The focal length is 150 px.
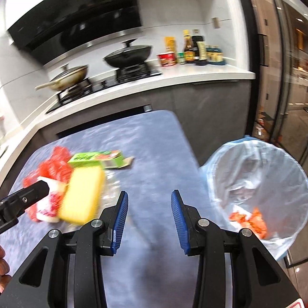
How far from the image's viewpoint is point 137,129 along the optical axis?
1.437ft

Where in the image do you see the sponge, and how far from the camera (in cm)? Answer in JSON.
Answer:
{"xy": [85, 194], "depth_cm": 24.1}

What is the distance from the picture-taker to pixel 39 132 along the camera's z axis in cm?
69.4

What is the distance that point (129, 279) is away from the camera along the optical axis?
14.8 cm

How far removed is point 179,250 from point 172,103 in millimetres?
690

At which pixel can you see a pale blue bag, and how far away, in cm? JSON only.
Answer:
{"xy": [260, 166], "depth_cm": 31.3}

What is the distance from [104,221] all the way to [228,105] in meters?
0.90

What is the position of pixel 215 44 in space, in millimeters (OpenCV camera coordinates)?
(489, -862, 834)

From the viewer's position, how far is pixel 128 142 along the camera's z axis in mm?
394

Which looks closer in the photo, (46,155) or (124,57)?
(46,155)

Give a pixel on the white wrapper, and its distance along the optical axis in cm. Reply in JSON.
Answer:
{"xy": [49, 204], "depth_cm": 21.5}

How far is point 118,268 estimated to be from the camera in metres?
0.16

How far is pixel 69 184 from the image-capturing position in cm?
26.5

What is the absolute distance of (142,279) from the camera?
0.15 meters

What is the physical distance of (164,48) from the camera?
978mm

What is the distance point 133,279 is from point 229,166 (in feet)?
1.04

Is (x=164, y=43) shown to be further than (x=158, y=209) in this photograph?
Yes

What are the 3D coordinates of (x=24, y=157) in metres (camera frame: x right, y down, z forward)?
(-0.662, 0.007, 0.533)

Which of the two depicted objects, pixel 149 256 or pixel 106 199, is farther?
pixel 106 199

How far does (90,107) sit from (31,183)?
50.1 cm
